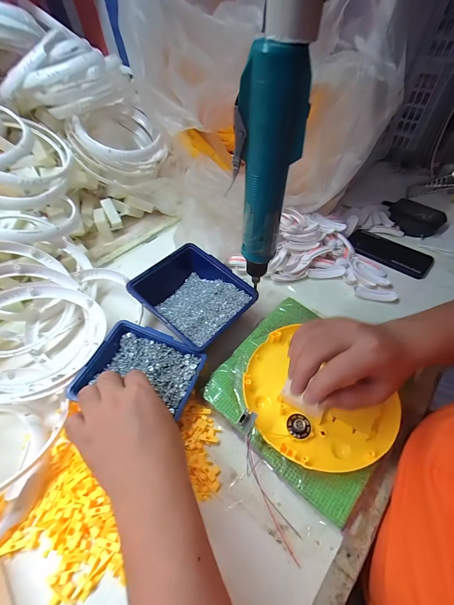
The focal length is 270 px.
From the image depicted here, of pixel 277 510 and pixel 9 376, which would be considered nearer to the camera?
pixel 277 510

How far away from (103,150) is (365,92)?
463mm

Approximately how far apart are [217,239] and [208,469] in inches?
15.24

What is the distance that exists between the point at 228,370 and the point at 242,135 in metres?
0.29

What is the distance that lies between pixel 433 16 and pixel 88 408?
94.6cm

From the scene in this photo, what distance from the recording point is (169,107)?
477mm

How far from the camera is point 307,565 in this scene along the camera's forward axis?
0.872 feet

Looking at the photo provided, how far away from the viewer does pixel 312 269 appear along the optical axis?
52.6 centimetres

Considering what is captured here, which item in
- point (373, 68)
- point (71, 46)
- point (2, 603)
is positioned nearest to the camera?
point (2, 603)

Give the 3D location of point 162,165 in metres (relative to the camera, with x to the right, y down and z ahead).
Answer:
(-0.147, -0.310, 0.615)

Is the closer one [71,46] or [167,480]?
[167,480]

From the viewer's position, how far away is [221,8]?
0.38 m

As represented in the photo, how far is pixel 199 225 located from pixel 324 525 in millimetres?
488

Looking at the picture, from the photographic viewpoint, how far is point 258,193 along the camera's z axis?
0.21m

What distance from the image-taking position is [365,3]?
365 millimetres

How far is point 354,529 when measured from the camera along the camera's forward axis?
0.28m

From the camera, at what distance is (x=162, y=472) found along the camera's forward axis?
0.726 feet

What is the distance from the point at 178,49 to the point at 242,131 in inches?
19.25

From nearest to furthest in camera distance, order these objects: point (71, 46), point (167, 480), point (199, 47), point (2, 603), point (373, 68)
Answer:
point (167, 480) < point (2, 603) < point (373, 68) < point (199, 47) < point (71, 46)

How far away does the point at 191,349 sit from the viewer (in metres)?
0.38

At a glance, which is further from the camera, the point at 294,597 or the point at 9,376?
the point at 9,376

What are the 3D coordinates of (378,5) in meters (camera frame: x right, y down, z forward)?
(0.225, -0.439, 0.401)

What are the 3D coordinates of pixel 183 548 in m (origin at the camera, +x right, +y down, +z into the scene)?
(-0.030, 0.167, 0.184)
